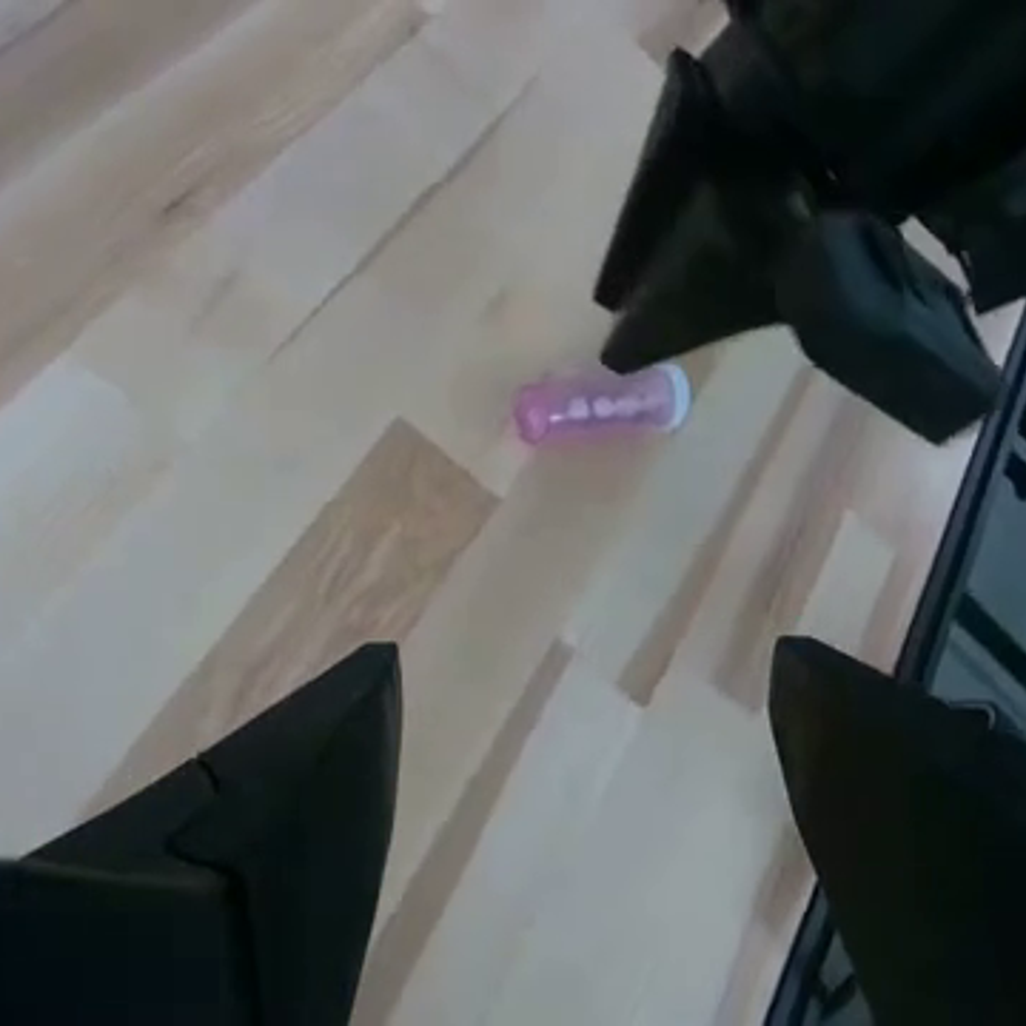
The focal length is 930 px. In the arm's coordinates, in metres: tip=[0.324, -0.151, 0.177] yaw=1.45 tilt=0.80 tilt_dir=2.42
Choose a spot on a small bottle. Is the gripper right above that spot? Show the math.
Small bottle: at (591, 403)
Where the gripper would land: (220, 748)
Gap right in the picture ≈ 0.125 m
Gap up in the picture ≈ 0.128 m
Picture right, in the arm's axes = (cos(yaw), sin(yaw)) = (cos(1.45), sin(1.45)) = (0.121, 0.993)
Picture up, in the arm's axes = (-sin(yaw), cos(yaw)) = (-0.993, 0.121)
Move = gap right * picture right + gap up * picture up = 0.125 * (0.121, 0.993) + 0.128 * (-0.993, 0.121) = (-0.112, 0.140) m
Target = tip + move = (0.324, -0.151) + (-0.112, 0.140) = (0.212, -0.011) m
Length of the move = sqrt((-0.112)^2 + 0.140^2) = 0.179 m
Lined up (within 0.02 m)? 0.179 >= 0.02, so no
